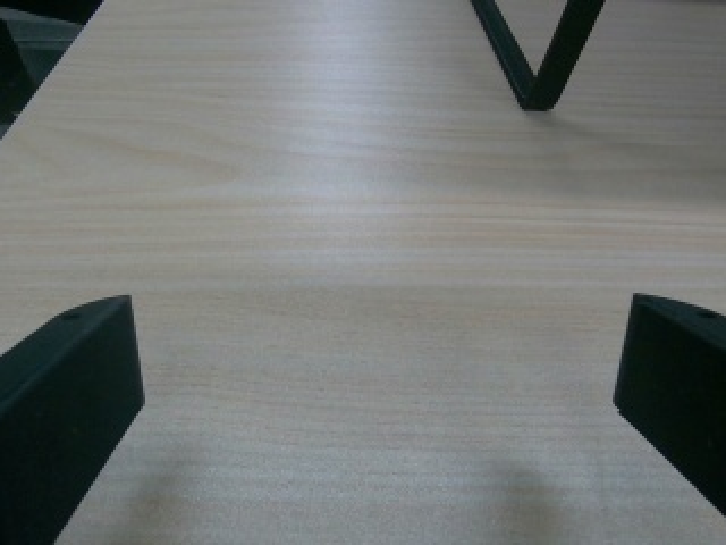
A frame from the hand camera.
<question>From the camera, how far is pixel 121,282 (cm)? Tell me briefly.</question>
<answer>From where the picture was taken, pixel 121,282 is about 16.1 cm away.</answer>
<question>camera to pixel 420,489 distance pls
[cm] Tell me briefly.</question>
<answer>In camera coordinates, pixel 420,489 has a depth of 12.7 cm.</answer>
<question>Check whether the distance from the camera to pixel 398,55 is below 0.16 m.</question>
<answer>nope</answer>
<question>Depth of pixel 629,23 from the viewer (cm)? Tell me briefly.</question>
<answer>Pixel 629,23 is at a depth of 35.4 cm.</answer>
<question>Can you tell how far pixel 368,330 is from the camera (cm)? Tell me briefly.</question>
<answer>Pixel 368,330 appears at a camera distance of 15.7 cm.</answer>
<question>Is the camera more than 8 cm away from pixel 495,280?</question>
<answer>yep</answer>
